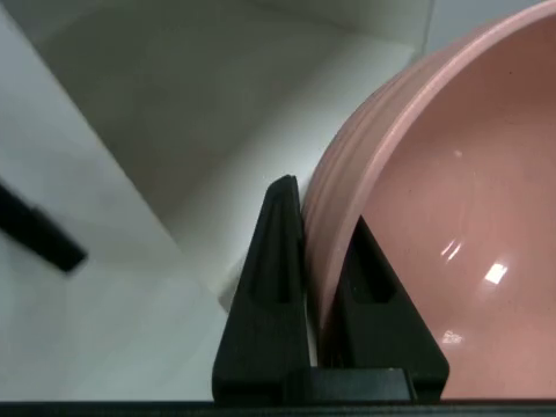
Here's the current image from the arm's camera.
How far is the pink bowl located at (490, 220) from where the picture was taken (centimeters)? about 18 cm
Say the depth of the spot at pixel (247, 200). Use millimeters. about 369 mm
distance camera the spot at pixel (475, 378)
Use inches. about 7 in
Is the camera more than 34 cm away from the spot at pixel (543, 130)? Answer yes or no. no
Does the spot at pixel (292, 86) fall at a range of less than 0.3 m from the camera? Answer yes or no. no
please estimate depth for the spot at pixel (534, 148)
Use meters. about 0.17 m
